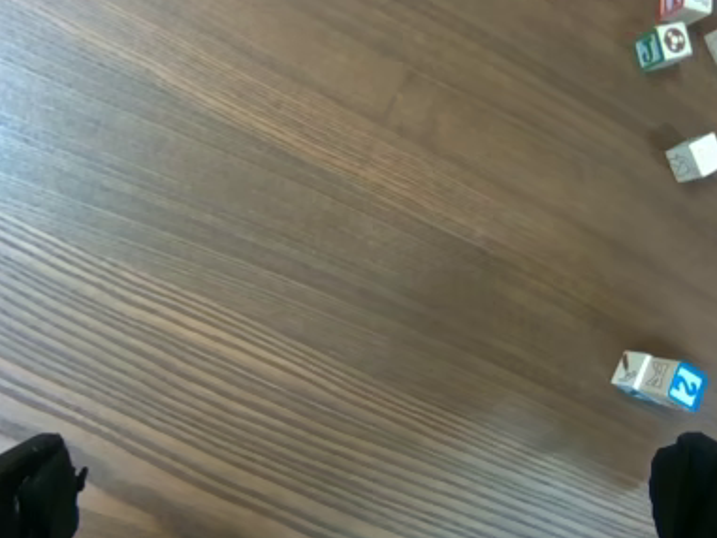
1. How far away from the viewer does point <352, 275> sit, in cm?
44.6 cm
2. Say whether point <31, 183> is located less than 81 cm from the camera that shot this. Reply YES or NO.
YES
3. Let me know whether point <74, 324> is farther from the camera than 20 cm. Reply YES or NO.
YES
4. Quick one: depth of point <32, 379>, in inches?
15.3 in
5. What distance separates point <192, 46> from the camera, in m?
0.424 m
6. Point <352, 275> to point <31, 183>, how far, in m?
0.221 m
